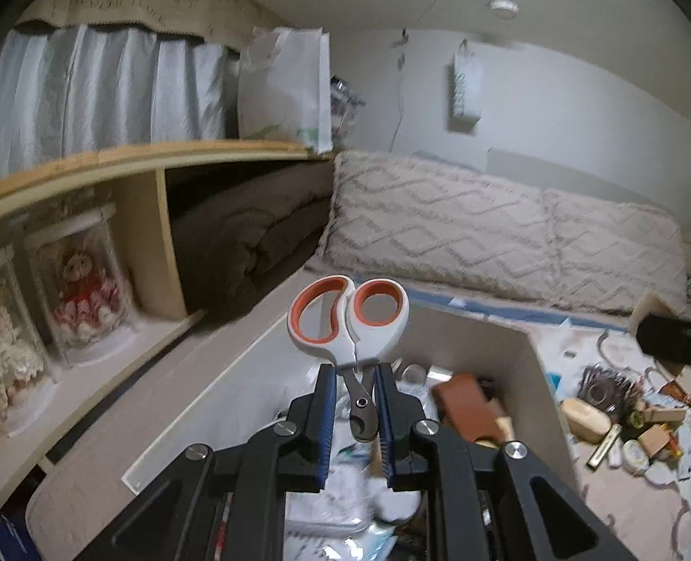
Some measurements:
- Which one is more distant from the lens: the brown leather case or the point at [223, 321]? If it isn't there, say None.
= point at [223, 321]
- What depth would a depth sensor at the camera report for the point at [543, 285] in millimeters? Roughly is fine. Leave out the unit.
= 635
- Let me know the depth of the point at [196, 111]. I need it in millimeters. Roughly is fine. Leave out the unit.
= 656
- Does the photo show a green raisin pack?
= No
